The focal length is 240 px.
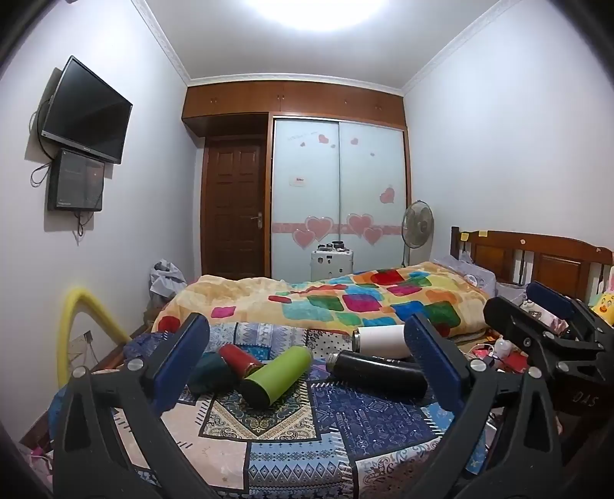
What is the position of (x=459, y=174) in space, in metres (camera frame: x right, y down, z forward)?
(1.249, -0.602, 1.587)

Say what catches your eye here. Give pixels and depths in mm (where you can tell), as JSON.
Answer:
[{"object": "wooden headboard", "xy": [537, 261]}, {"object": "black cup", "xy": [378, 374], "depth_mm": 375}, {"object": "colourful quilt", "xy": [345, 303], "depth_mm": 970}, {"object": "fan", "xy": [416, 227], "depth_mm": 1913}, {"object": "yellow foam tube", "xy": [65, 326]}, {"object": "dark teal cup", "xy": [211, 374], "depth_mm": 358}]

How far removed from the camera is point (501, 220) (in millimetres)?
1163

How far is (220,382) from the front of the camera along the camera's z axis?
14.22 inches

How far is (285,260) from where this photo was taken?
7.843 feet

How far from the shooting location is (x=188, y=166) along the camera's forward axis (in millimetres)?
2518

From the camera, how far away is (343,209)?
2.393 m

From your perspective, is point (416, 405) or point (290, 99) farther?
point (290, 99)

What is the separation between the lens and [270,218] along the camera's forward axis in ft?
7.568

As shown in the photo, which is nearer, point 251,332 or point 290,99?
point 251,332

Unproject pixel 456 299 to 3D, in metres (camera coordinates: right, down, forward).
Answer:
(0.713, 0.248, 0.952)

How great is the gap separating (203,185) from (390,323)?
2797mm

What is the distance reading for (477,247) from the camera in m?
1.398

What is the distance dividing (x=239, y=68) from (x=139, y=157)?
1.450 meters

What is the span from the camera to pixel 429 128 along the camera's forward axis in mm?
1908

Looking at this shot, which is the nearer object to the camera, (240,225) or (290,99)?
(290,99)

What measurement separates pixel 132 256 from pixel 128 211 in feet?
1.116

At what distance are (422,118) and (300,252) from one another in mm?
1944
